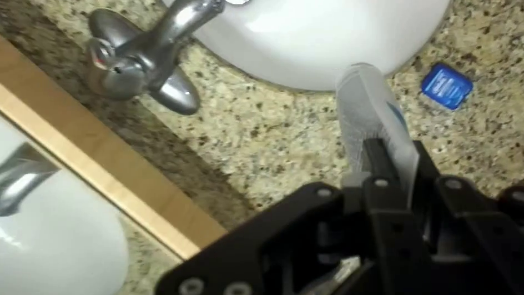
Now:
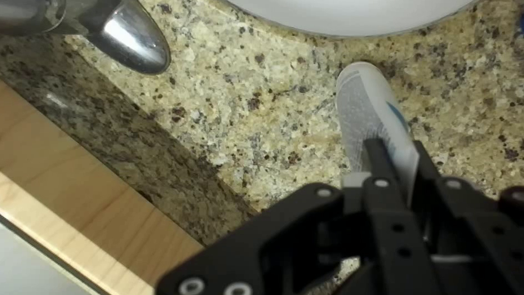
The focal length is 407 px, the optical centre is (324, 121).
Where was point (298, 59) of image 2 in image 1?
[284, 106]
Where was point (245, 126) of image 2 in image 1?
[247, 148]
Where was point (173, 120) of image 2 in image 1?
[199, 144]
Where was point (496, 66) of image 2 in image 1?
[408, 111]
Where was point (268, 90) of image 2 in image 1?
[264, 125]
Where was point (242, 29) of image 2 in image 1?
[248, 87]
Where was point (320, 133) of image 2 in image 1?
[297, 153]
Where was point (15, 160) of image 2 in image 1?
[122, 173]
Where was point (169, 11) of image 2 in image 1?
[201, 76]
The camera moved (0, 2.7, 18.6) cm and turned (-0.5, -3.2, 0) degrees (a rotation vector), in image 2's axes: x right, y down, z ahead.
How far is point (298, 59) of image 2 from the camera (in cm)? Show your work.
In image 1: (284, 106)
Lens distortion: small
Corrected for the turn = (284, 106) rotated by (0.5, 3.2, 0) degrees = (307, 103)
Parallax in y = 103 − 59 = 44 px
Pixels from centre = 103 − 121 = -18 px
Depth = (focal length × move down − pixels from centre × move ahead) / parallax = (407 × 2.7 − (-18) × 18.6) / 44 = (1098.9 − (-334.8)) / 44 = 1433.7 / 44 = 32.6 cm
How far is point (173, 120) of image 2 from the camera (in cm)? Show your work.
In image 1: (199, 144)
Lens distortion: small
Corrected for the turn = (199, 144) rotated by (0.5, 3.2, 0) degrees = (224, 140)
Parallax in x = 224 − 173 = 51 px
Pixels from centre = 224 − 324 = -100 px
Depth = (focal length × move right − pixels from centre × move ahead) / parallax = (407 × 0 − (-100) × 18.6) / 51 = (0 − (-1860)) / 51 = 1860 / 51 = 36.5 cm
